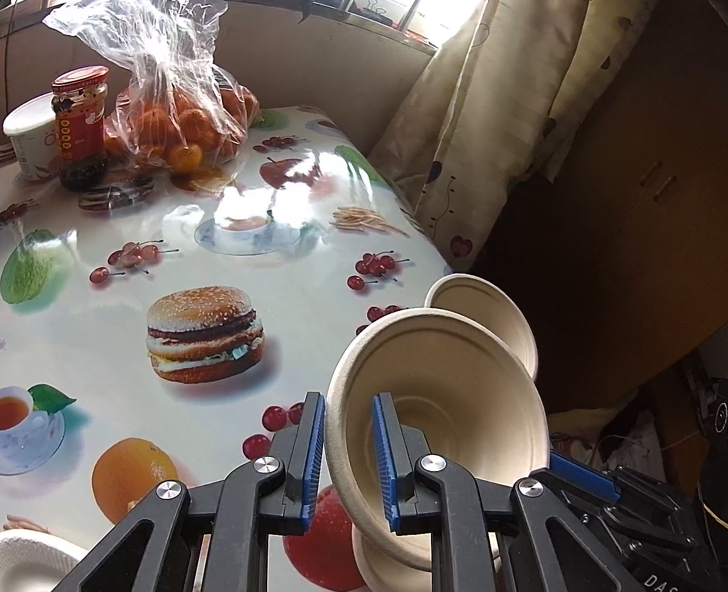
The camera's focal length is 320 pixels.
Query: When you look at this photo, can you tell me which of the two, the surface at (512, 478) or the surface at (114, 286), is positioned farther away from the camera that took it? Return JSON.
Result: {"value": "surface at (114, 286)"}
Query: What's the depth to the surface at (480, 445)? Report lengths in centimeters. Return JSON.
Result: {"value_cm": 16.7}
Query: How far away does the surface at (342, 322) sit from the point where this was shot? Report lengths in centimeters. Return JSON.
Result: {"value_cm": 28.6}
Query: Say the depth of the surface at (319, 316). Report lengths in centimeters. Return JSON.
Result: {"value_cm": 28.0}
